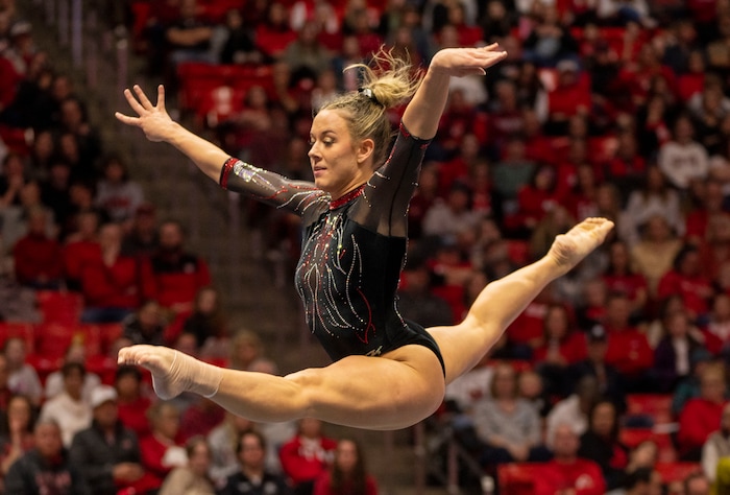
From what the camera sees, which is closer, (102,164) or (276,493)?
(276,493)

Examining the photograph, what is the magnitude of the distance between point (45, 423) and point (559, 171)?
8947mm

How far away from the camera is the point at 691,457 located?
1791cm

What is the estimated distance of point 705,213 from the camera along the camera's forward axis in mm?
23187

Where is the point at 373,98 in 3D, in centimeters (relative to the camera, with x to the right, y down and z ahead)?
(3, -57, 969)

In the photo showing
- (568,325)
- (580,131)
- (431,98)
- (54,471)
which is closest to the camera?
(431,98)

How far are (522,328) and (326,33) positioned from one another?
6.01m

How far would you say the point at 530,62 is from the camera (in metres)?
25.3

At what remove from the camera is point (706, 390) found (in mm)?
18328

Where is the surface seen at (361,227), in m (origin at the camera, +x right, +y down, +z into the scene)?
(-0.01, -0.07, 9.20)

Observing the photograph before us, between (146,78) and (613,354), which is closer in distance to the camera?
(613,354)

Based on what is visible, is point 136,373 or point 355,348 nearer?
point 355,348

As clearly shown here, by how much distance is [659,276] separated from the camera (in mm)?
21766

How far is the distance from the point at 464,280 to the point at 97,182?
3.14m

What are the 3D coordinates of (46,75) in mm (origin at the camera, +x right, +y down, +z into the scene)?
(-2755, -1484, 21875)

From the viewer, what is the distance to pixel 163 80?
23.9 meters

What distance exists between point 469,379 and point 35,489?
168 inches

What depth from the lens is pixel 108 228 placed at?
19.2m

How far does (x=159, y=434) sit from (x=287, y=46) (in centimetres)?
890

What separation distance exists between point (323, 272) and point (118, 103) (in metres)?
14.6

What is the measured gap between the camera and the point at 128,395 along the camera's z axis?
16.9 meters

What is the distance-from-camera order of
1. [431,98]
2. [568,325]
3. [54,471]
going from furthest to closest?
[568,325], [54,471], [431,98]

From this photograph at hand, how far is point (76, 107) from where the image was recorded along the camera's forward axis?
21.3 meters
